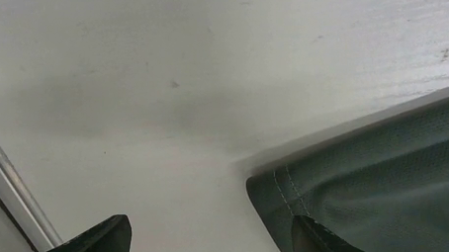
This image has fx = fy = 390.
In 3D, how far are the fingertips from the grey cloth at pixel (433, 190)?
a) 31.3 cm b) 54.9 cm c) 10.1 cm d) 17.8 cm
c
